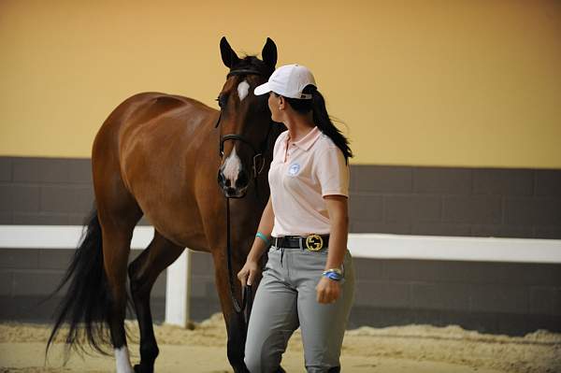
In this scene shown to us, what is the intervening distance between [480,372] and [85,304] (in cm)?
238

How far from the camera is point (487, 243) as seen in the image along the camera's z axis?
11797 mm

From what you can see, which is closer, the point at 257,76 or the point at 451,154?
the point at 257,76

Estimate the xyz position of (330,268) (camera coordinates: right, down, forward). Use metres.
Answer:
(0.16, 0.26, 5.55)

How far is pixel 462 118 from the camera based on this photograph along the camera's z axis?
12781 millimetres

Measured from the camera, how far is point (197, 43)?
42.9 feet

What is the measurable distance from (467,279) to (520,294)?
1.31ft

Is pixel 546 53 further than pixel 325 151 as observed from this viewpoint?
Yes

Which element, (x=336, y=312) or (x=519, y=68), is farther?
(x=519, y=68)

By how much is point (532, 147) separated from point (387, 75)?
1180mm

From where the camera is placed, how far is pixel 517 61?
498 inches

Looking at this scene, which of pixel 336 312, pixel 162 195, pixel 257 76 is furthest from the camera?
pixel 162 195

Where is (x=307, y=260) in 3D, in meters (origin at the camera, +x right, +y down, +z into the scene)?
(0.09, 0.24, 5.78)

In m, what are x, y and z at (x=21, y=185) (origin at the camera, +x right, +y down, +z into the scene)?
(-1.98, -0.01, 13.39)

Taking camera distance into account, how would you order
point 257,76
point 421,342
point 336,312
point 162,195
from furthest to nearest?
point 421,342, point 162,195, point 257,76, point 336,312

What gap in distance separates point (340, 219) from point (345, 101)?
7343 millimetres

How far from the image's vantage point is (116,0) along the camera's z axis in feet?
43.1

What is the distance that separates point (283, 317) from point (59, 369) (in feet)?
15.2

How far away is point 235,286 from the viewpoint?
8125 mm

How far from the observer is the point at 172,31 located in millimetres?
13086

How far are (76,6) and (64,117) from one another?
0.85 m

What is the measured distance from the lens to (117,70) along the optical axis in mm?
13227

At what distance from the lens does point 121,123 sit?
10375 mm
